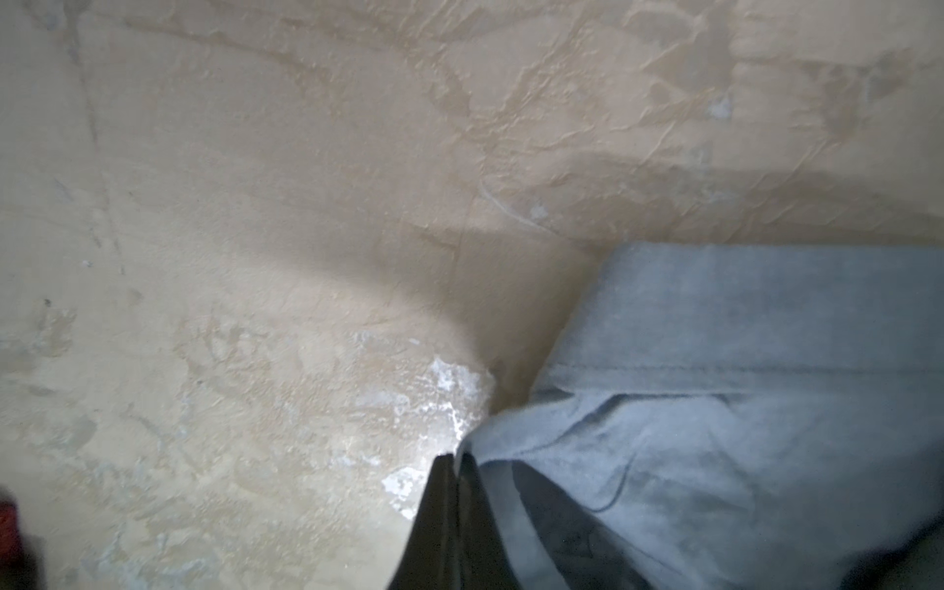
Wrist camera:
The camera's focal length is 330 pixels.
- For this frame, decide whether the end effector is aligned with the grey cloth at column 725, row 437 to within 50 millimeters. Answer yes or no.
- No.
- Along the approach vector, what's the offset from the TCP to the grey cloth at column 725, row 437?
- Roughly 23 millimeters.
